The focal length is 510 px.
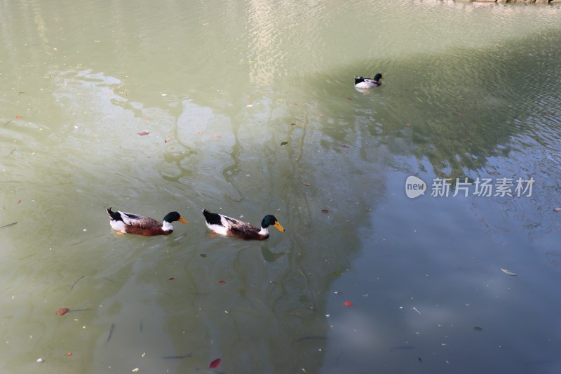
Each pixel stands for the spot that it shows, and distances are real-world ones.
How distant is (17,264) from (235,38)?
31.2ft

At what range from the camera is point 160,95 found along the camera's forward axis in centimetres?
946

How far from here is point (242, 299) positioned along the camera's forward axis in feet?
15.6

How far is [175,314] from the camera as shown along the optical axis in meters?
4.57

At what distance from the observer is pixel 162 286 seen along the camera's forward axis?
4.89 m

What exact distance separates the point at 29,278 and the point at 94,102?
4.85m

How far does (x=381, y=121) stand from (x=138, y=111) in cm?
419

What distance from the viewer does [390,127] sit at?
8.51m

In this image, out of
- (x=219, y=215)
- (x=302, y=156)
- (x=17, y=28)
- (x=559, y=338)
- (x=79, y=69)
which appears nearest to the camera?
(x=559, y=338)

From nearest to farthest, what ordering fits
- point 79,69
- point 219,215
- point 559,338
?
point 559,338
point 219,215
point 79,69

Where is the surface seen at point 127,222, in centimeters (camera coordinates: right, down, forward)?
(-160, 37, 534)

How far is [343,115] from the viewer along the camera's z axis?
8.92 meters

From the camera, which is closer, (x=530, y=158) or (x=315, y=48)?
(x=530, y=158)

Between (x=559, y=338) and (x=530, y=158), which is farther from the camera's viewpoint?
(x=530, y=158)

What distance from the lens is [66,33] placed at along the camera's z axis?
43.7 feet

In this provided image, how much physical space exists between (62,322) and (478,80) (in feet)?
30.5

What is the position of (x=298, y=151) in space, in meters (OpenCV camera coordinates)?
(0.27, -0.53, 7.58)

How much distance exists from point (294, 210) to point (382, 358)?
228cm

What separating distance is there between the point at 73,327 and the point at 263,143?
13.7 ft

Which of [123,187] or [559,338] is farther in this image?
[123,187]

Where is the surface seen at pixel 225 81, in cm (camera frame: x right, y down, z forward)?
(-111, -212, 1028)

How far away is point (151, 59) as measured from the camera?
1141cm

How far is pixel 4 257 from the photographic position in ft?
16.9
